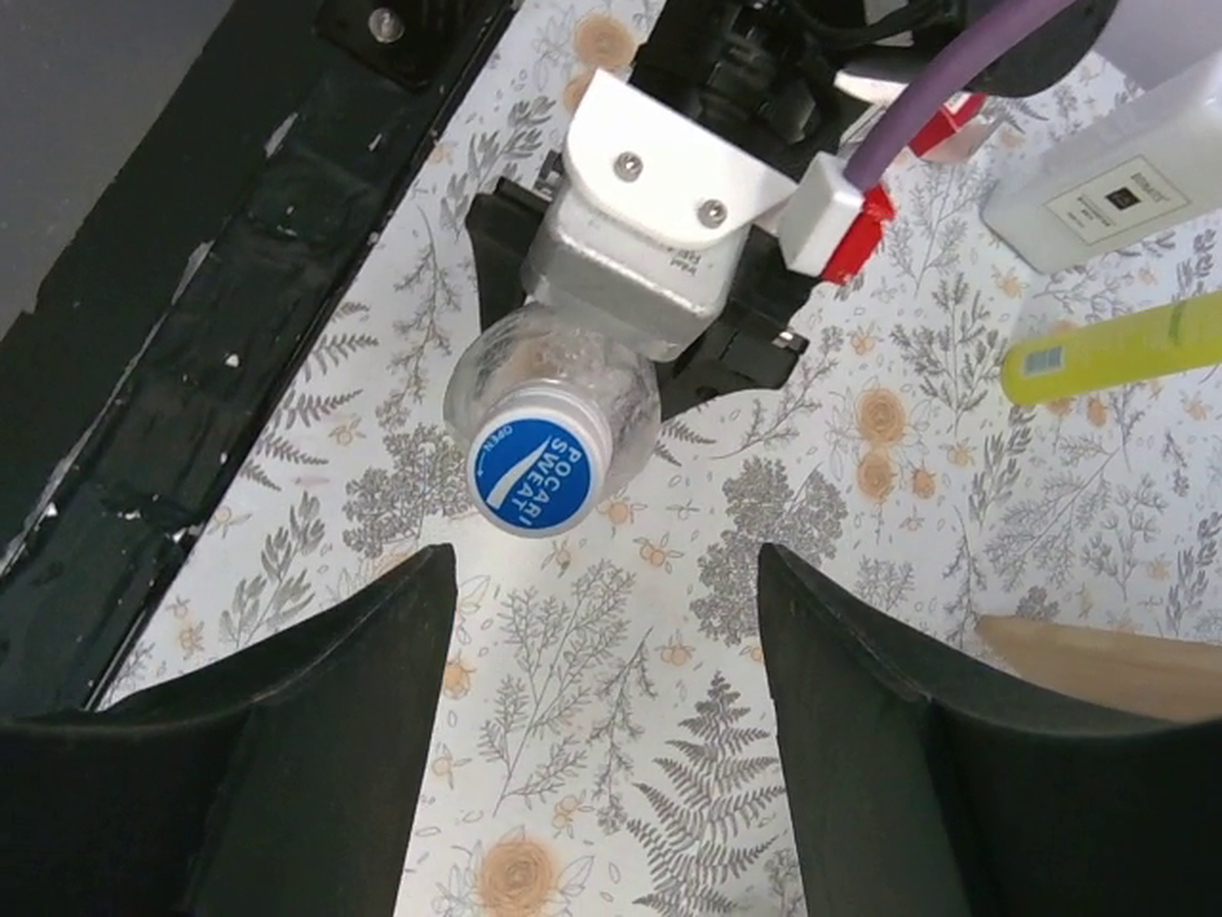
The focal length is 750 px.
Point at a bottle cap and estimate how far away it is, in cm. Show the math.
Position in the image: (541, 449)
Edge pixels: (516, 533), (559, 390)
Size in pixels = √((559 − 516)² + (533 − 390)²) = 149 px
Actual size ≈ 3.1 cm
Depth = focal length × actual size ÷ size in pixels = 750 × 3.1 ÷ 149 = 15.6 cm
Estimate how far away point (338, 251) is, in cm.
41.9
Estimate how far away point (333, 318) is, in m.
0.412
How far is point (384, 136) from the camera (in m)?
0.432
